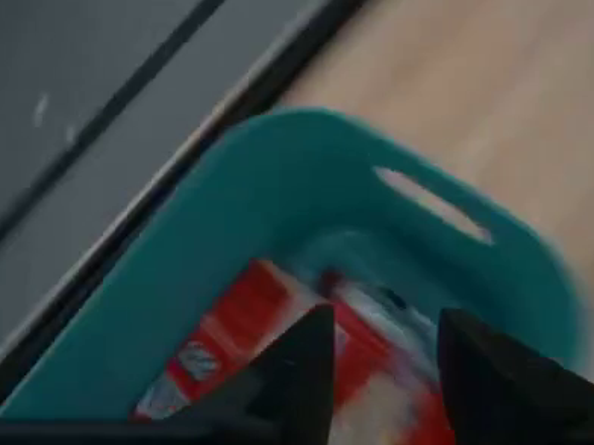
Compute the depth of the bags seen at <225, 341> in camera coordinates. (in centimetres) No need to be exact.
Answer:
30
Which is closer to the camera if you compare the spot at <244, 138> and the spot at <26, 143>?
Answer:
spot at <244, 138>
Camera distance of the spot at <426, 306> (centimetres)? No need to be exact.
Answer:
30
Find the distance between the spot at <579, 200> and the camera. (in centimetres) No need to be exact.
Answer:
30
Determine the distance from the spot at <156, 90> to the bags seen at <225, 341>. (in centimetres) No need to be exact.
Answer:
140
